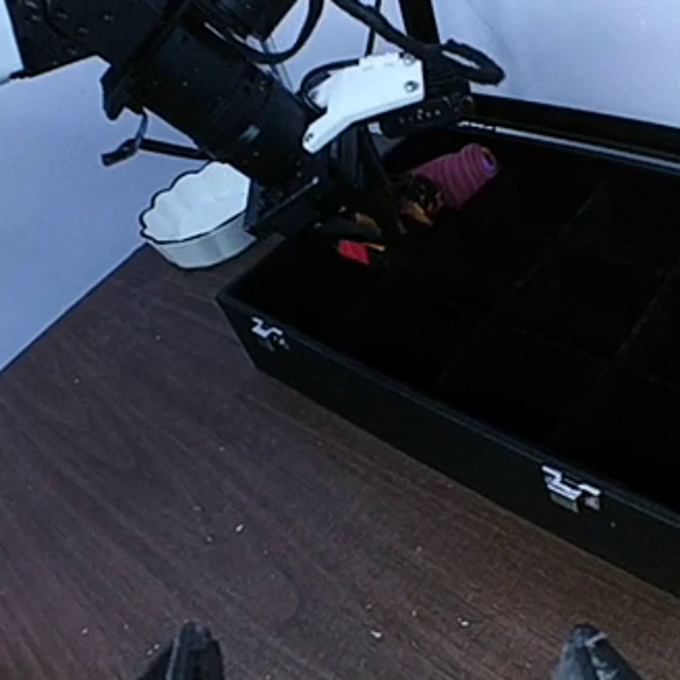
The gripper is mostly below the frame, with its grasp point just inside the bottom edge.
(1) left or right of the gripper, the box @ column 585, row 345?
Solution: Right
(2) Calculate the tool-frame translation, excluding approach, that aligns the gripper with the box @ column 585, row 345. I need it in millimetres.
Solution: Right: 122 mm and down: 104 mm
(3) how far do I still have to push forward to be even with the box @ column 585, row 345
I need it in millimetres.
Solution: Approximately 290 mm
